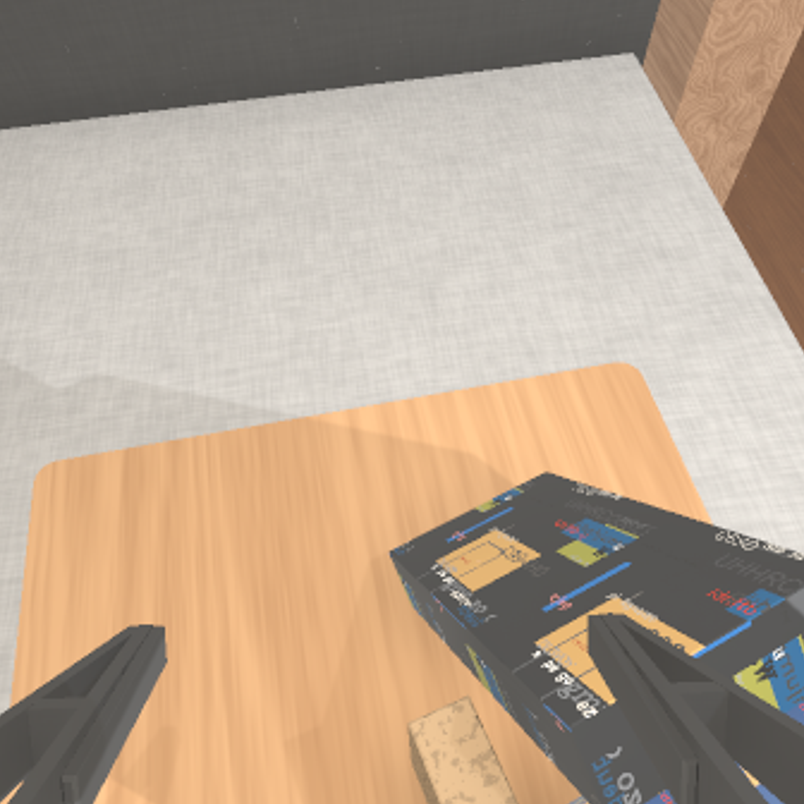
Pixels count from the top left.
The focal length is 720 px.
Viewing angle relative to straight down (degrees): 33
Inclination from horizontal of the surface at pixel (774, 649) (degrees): 40
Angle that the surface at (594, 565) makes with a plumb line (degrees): 40
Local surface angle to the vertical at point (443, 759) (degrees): 90
